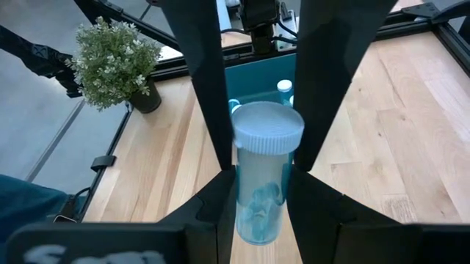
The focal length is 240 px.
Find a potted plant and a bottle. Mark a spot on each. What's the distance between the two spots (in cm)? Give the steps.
Potted plant: pixel (113, 61), depth: about 45.4 cm
Bottle: pixel (284, 84), depth: about 43.6 cm
Gap in the image plane: about 32.9 cm
Depth gap = 45.4 - 43.6 = 1.8 cm
Straight-line distance = sqrt(gap in the image plane^2 + depth gap^2) = sqrt(32.9^2 + 1.8^2) = 32.9 cm
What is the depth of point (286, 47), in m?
0.576
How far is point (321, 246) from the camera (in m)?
0.068
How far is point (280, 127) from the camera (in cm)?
8.1
